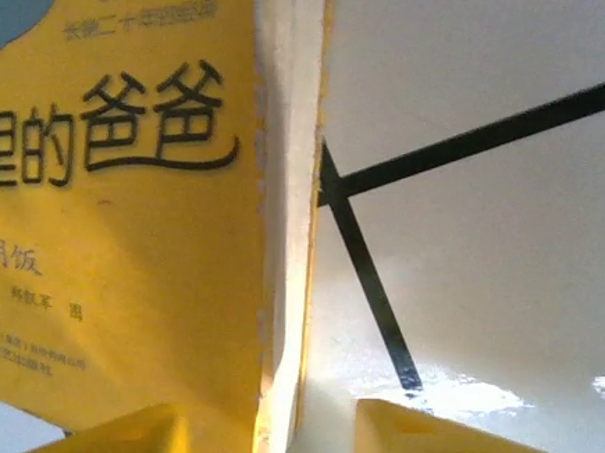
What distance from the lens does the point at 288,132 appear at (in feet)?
0.259

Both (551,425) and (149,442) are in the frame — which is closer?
(149,442)

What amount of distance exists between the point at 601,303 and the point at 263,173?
61 mm

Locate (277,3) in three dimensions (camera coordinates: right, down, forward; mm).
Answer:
(-3, -30, 74)

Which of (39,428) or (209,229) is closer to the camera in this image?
(209,229)

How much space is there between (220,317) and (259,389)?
0.043ft

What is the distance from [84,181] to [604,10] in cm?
8.5

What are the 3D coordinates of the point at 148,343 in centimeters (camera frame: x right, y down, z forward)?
(-2.7, 2.0, 9.4)

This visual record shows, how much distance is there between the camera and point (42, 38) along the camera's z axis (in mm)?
89

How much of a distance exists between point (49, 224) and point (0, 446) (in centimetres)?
10.8

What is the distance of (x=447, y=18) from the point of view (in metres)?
0.089

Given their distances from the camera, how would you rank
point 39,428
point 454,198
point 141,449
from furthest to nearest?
point 39,428 > point 454,198 > point 141,449

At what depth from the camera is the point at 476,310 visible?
10.2 cm

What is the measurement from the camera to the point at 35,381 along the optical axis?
0.111m

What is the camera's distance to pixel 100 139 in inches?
3.49

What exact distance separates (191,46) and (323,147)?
0.107 ft

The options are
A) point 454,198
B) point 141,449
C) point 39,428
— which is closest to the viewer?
point 141,449

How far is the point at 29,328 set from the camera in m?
0.107

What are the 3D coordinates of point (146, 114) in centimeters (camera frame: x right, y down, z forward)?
(-2.4, -1.7, 8.4)

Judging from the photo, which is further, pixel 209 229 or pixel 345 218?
pixel 345 218

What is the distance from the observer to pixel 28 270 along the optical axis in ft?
0.339

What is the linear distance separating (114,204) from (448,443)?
6.2 centimetres

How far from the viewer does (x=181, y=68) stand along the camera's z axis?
8.0 centimetres
